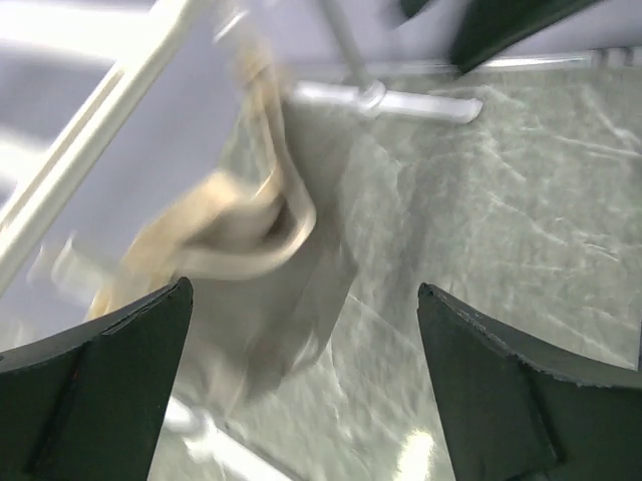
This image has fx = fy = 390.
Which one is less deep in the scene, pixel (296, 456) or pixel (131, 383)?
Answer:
Pixel (131, 383).
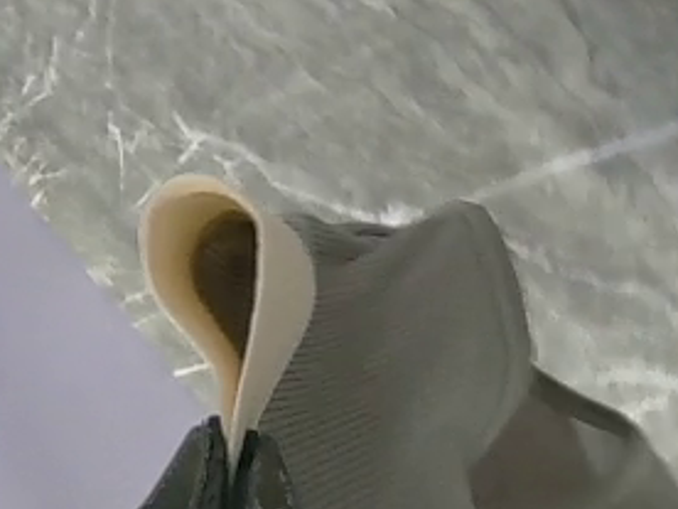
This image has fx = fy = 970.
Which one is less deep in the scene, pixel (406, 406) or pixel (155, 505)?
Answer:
Pixel (155, 505).
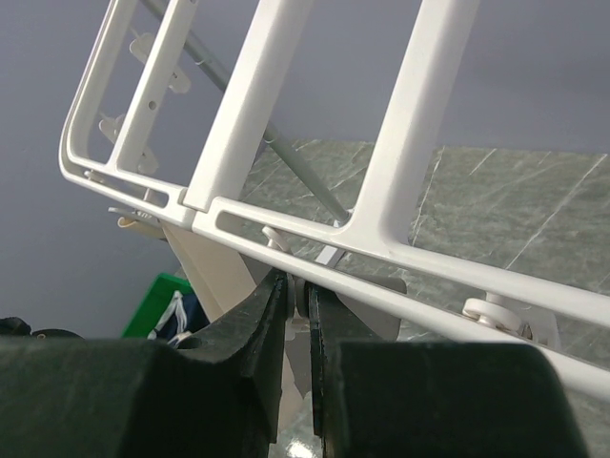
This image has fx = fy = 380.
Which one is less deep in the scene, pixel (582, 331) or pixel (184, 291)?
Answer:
Pixel (582, 331).
